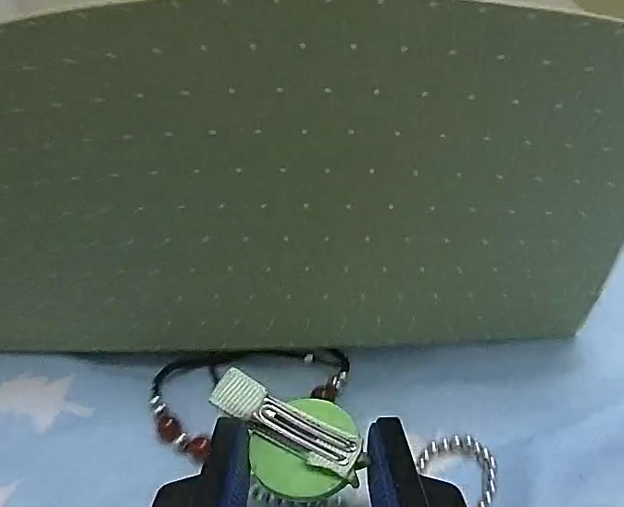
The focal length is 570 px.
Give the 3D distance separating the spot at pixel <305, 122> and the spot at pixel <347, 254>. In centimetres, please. 4.0 cm.
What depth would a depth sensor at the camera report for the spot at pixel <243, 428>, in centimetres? 11.3 cm.
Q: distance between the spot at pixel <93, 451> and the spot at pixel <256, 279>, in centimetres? 6.9 cm.
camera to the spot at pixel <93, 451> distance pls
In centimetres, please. 14.7 cm.
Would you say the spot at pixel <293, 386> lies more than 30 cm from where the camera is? No.
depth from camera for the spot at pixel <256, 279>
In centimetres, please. 15.0 cm.
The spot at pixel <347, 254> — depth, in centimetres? 14.5 cm.
